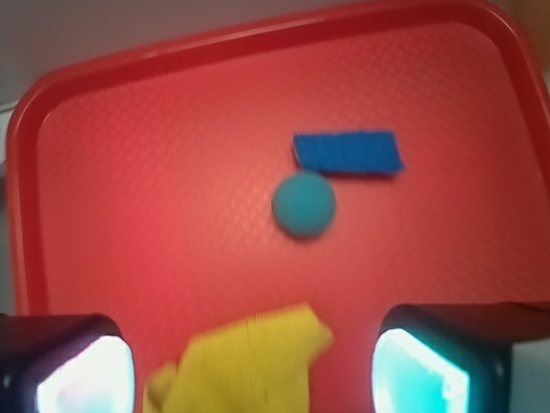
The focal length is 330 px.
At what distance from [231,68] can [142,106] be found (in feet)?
0.245

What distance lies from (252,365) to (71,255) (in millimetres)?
156

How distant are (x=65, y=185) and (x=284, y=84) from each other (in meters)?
0.185

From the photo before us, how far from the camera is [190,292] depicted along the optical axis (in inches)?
9.09

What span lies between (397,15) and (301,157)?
0.454 ft

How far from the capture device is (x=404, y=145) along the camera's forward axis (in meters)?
0.250

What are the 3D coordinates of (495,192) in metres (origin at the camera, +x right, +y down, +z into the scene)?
(0.162, -0.011, 0.246)

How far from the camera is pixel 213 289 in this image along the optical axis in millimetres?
232

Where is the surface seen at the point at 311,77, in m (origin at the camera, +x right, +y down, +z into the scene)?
(0.028, -0.099, 0.255)

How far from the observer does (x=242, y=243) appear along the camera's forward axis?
237mm

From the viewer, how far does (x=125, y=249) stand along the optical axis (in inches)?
9.08

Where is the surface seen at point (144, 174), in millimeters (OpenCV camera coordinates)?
(-97, -25, 238)

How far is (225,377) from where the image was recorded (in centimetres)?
21.9

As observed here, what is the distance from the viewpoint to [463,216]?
0.243m

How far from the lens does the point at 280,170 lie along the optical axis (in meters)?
0.245

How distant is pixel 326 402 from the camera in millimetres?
223

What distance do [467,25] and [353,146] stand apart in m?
0.146

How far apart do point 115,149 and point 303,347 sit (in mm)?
201
